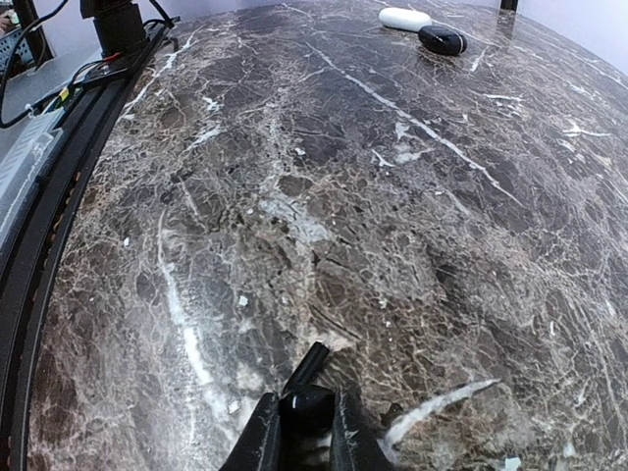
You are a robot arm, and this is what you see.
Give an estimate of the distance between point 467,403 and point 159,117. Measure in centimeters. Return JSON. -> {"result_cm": 25.8}
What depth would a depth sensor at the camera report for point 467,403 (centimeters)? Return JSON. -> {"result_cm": 9.4}
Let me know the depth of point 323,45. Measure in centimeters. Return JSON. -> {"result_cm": 30.9}
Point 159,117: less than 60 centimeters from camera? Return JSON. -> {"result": true}
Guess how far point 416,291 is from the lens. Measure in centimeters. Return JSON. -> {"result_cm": 12.4}
